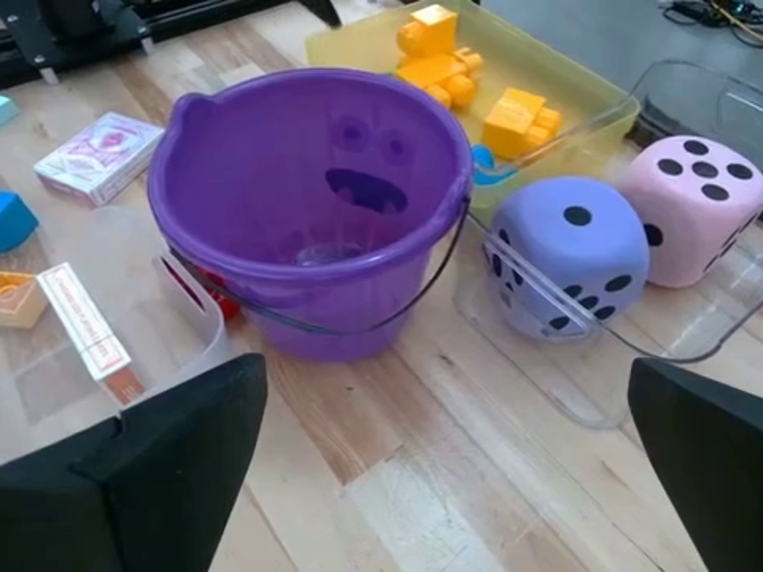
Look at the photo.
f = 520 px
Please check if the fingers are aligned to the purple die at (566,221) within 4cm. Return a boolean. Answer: false
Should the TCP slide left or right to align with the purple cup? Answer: left
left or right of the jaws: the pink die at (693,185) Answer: Right, as far as I can tell.
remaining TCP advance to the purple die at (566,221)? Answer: About 21.1cm along the axis.
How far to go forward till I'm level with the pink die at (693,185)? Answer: 24.4cm along the approach axis.
